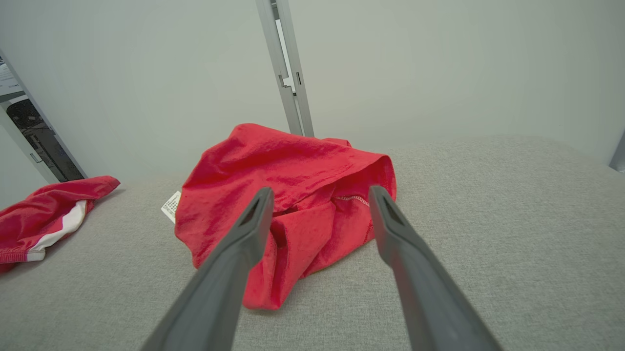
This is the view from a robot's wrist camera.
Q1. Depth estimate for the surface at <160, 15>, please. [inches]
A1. about 26.2 inches

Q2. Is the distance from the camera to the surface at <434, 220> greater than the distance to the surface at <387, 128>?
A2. no

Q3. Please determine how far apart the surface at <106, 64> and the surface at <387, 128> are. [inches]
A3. about 36.6 inches

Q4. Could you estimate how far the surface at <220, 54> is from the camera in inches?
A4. about 27.6 inches

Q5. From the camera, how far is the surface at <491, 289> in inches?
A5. about 8.0 inches

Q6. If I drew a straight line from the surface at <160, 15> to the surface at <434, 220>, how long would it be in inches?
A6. about 33.8 inches

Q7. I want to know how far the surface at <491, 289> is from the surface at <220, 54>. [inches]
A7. about 31.3 inches

